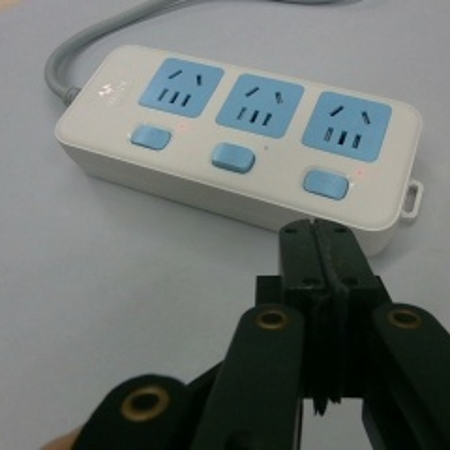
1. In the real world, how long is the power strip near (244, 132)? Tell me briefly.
Roughly 17.5 centimetres at its longest.
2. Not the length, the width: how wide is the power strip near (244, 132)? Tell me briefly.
7.3 centimetres, roughly.
